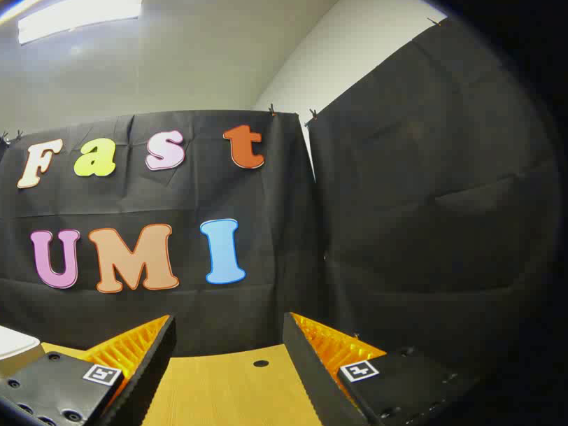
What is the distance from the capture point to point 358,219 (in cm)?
95.6

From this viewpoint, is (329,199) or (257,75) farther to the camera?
(257,75)

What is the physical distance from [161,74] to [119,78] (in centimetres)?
44.3

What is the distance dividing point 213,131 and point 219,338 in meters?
1.100

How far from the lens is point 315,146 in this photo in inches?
47.82

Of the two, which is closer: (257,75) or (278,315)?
(278,315)

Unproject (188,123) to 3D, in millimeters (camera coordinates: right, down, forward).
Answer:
(-454, -538, 1035)

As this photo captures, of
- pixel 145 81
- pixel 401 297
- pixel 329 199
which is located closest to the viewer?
pixel 401 297

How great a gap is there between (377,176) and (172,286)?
0.957 metres

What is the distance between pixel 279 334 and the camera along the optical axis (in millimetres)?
877

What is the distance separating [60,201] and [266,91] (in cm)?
225.8

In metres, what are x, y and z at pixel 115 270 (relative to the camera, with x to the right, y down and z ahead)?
(-0.656, 0.253, 0.710)

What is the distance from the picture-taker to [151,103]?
203.7 centimetres

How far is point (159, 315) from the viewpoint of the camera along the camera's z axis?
72.6 centimetres

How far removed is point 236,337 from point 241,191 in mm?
730

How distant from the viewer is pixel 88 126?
2.563 ft

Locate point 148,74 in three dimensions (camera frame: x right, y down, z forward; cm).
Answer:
(-116.6, -161.6, 159.5)

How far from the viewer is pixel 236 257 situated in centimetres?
93.2

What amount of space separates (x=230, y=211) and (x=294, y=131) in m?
0.654

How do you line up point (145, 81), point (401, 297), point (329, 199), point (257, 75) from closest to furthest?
1. point (401, 297)
2. point (329, 199)
3. point (145, 81)
4. point (257, 75)

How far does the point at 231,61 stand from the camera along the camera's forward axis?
1.780 metres

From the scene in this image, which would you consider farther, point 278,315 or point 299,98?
point 299,98

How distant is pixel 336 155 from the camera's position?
1.073 m
